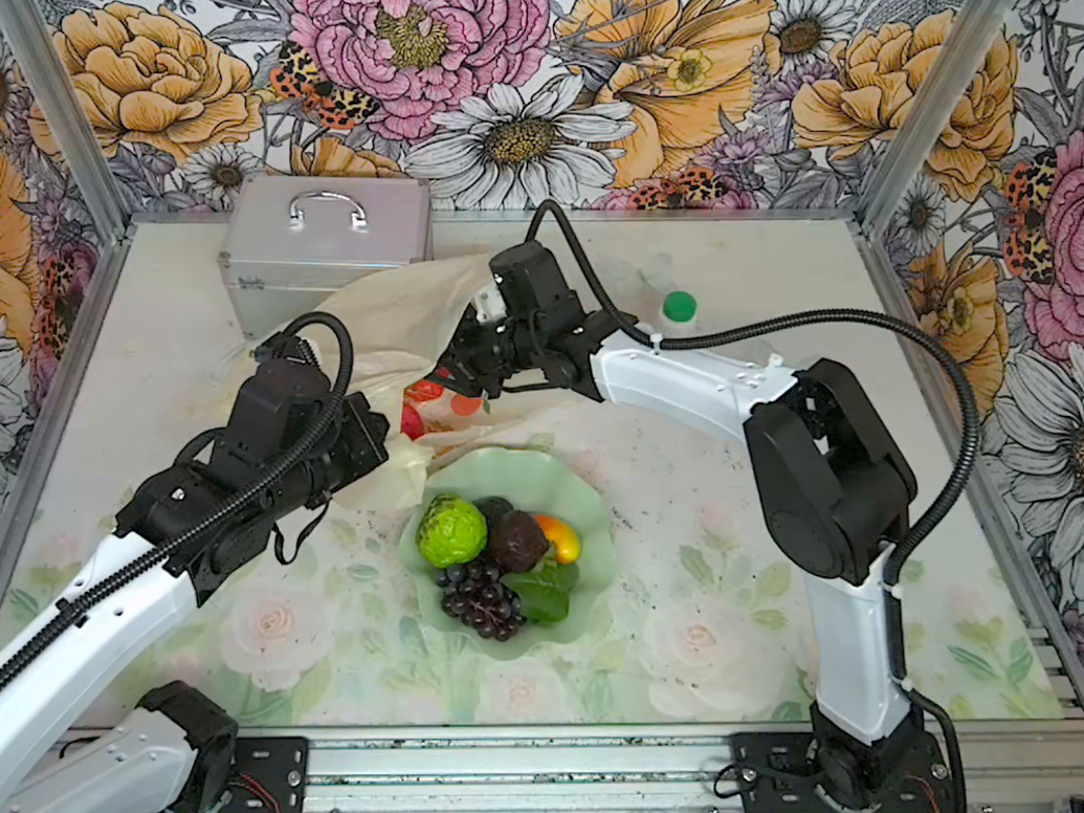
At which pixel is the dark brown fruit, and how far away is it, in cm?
(520, 542), 81.0 cm
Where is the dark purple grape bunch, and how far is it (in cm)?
(474, 593), 79.5 cm
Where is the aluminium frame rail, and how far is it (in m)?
(1026, 808), 0.741 m
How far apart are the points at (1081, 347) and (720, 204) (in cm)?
53.5
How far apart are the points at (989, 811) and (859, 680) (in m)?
0.276
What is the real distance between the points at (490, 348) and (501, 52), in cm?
45.8
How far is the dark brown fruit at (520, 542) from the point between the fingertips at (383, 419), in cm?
18.9
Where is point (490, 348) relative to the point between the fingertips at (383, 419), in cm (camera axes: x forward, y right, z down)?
3.6, 10.7, -6.8
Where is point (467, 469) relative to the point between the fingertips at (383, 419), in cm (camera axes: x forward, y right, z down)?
12.2, 8.3, 7.7
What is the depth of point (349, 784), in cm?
76.4
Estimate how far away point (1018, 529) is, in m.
0.960
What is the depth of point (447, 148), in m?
1.191
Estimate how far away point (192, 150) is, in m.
1.195
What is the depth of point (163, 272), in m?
1.174
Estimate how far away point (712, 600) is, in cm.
86.8
